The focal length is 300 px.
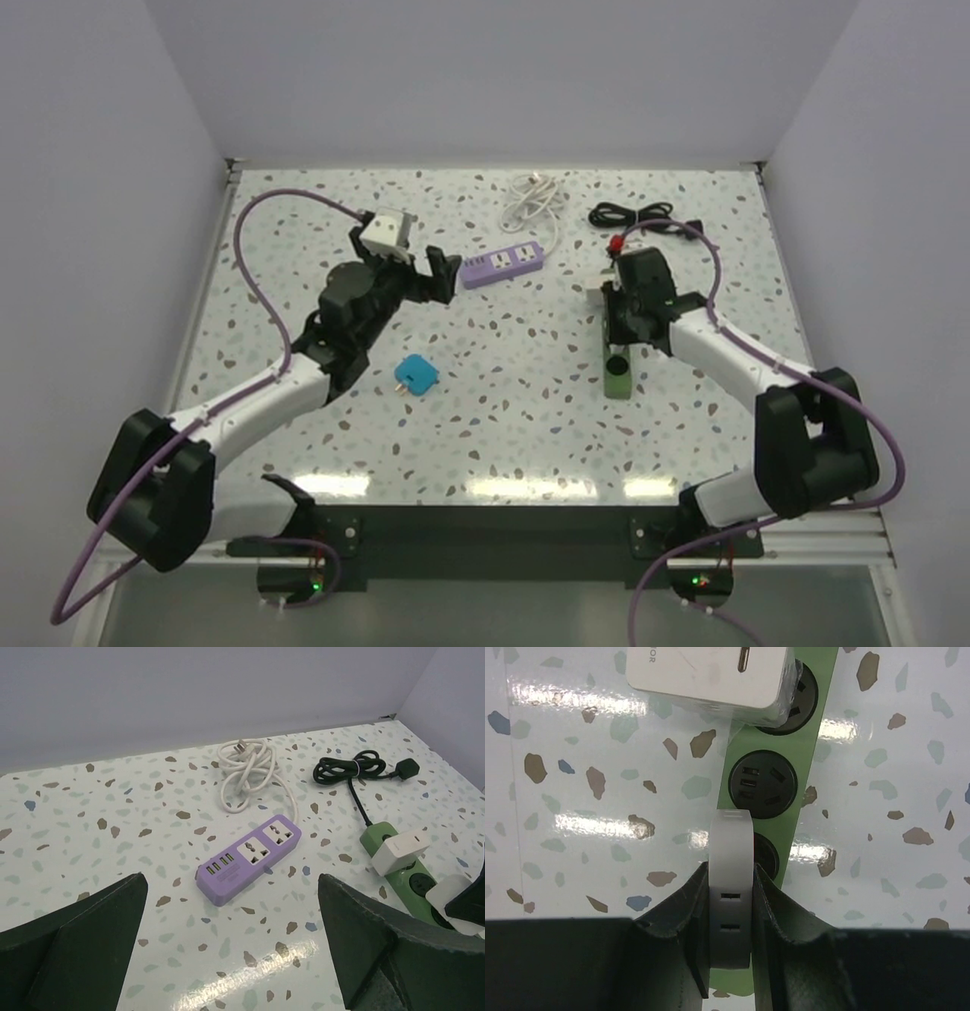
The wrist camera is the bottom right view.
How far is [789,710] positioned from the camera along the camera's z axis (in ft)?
0.48

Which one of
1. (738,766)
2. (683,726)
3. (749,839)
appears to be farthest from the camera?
(683,726)

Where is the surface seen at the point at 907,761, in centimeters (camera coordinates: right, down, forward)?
(10.8, -4.5, 18.4)

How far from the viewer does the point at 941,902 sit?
20.8cm

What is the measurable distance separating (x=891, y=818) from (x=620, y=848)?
0.18 m

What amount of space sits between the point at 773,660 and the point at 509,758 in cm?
18.4

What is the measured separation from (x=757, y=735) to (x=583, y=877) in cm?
15.6

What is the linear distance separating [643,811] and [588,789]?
3.9 centimetres

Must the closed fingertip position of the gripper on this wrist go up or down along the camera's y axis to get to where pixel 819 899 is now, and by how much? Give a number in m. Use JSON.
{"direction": "down", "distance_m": 0.028}

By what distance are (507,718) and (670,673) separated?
14.8 centimetres

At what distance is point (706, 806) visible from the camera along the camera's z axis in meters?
0.20

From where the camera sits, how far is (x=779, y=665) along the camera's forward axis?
0.318 feet

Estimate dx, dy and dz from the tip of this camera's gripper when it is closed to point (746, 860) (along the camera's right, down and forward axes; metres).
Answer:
(0.006, -0.008, -0.033)

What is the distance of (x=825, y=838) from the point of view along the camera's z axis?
19.9cm

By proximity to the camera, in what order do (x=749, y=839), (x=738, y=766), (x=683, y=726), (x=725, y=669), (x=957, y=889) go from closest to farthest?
(x=725, y=669) → (x=749, y=839) → (x=738, y=766) → (x=683, y=726) → (x=957, y=889)

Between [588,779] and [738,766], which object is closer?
[738,766]

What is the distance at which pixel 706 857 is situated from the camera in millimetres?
204

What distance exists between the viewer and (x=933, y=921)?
21.2cm

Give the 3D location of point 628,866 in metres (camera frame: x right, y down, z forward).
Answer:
(-0.074, 0.023, 0.208)

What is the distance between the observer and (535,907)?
0.22 metres

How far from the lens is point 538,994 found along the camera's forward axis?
1.18 inches

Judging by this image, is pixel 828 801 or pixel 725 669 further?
pixel 828 801

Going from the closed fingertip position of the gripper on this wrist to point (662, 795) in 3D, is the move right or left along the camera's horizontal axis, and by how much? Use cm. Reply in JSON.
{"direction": "left", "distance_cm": 4.5}

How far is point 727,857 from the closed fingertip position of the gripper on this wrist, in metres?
0.03

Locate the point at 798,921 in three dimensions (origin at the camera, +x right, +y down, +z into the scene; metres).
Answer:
(0.017, 0.023, 0.079)

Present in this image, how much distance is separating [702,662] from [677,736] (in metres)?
0.09
